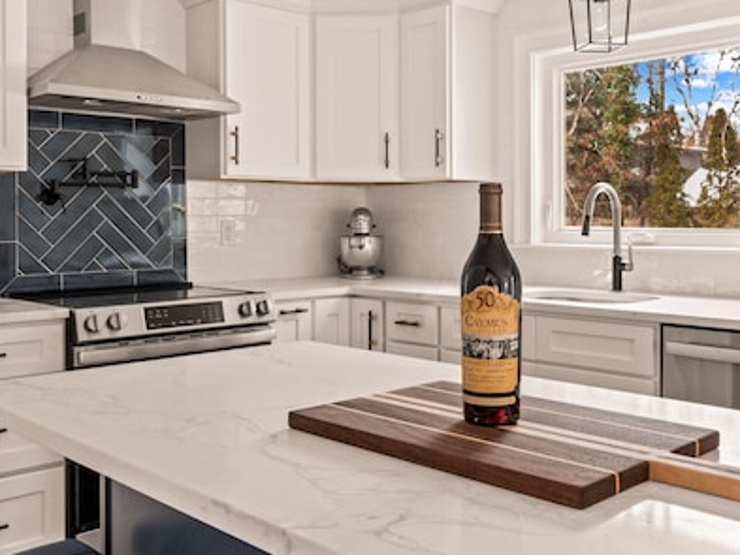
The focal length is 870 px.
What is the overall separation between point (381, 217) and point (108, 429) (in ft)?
11.6

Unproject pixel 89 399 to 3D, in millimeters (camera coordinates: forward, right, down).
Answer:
(1580, -492, 214)

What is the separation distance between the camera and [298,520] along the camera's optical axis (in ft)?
3.07

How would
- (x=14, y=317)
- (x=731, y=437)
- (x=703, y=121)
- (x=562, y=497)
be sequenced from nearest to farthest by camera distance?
1. (x=562, y=497)
2. (x=731, y=437)
3. (x=14, y=317)
4. (x=703, y=121)

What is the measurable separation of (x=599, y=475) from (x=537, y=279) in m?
3.15

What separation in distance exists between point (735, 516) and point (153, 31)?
3.70 m

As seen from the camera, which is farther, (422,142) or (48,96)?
(422,142)

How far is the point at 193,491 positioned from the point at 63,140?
121 inches

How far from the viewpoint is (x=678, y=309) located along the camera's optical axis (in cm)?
292

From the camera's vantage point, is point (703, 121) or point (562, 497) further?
point (703, 121)

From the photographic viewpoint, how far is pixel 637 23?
3.63 m

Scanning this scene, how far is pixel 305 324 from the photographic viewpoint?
3887 millimetres

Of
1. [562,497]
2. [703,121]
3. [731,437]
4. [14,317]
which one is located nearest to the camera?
[562,497]

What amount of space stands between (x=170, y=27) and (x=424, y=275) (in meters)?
1.76

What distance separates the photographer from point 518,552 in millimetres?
827

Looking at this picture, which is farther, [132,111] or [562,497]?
[132,111]

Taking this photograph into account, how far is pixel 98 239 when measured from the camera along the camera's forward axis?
3907 mm

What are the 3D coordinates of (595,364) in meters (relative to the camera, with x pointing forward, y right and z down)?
(3.04, 0.80, 0.31)

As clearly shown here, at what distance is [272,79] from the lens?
408 centimetres

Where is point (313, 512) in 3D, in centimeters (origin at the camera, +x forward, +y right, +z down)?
(96, -6, 25)

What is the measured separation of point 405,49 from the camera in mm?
4140

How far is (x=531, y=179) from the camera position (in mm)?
4138

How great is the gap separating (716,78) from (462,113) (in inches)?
45.3
